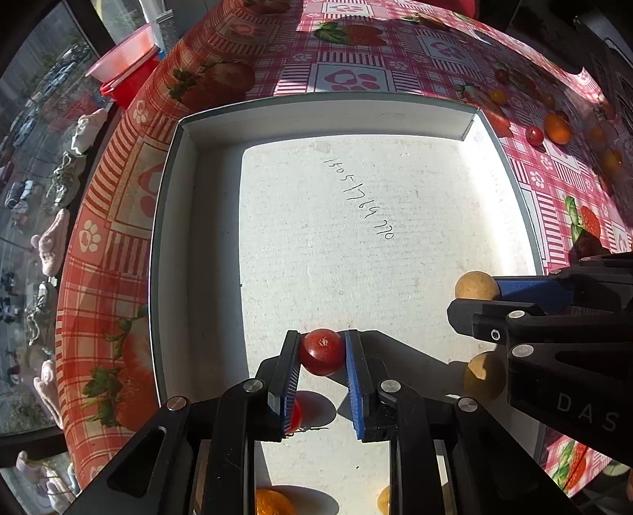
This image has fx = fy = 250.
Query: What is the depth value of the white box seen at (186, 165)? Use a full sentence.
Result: The distance between the camera and the white box seen at (186, 165) comes out to 0.137 m.
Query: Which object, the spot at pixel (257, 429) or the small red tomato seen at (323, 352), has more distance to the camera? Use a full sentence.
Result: Between the spot at pixel (257, 429) and the small red tomato seen at (323, 352), the greater distance from the camera belongs to the small red tomato seen at (323, 352).
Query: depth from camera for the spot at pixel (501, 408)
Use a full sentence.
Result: From the lens, the spot at pixel (501, 408) is about 0.109 m away.
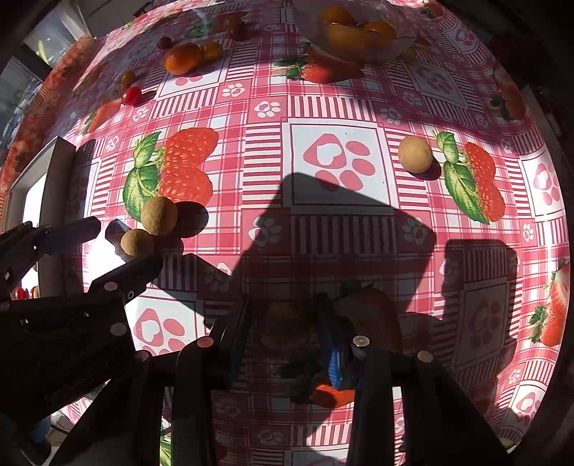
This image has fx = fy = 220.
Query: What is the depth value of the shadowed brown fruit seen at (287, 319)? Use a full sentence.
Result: The distance between the camera and the shadowed brown fruit seen at (287, 319) comes out to 0.114 m.
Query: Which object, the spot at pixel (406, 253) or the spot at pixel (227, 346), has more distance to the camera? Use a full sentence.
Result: Between the spot at pixel (406, 253) and the spot at pixel (227, 346), the greater distance from the camera belongs to the spot at pixel (406, 253).
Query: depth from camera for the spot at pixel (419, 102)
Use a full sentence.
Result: From the lens, the spot at pixel (419, 102) is about 0.138 m away.
